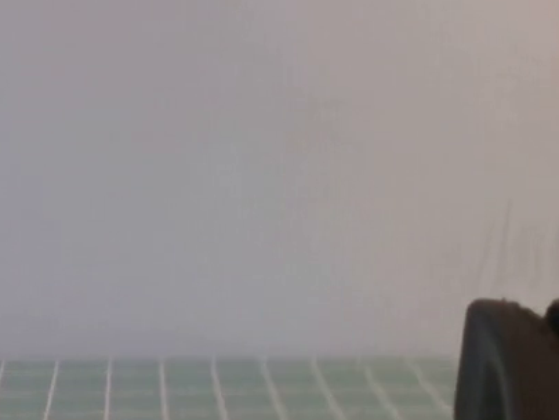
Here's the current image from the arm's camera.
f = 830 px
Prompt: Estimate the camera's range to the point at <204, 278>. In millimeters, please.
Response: Estimated at 793 millimeters.

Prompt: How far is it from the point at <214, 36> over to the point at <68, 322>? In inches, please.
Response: Close to 11.8 inches.

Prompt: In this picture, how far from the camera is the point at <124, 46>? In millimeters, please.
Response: Close to 721 millimeters.

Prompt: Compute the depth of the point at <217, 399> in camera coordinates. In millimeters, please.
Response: It's roughly 717 millimeters from the lens.

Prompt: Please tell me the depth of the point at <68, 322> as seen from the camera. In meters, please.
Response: It's about 0.780 meters away.

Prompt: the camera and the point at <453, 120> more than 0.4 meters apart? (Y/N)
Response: Y

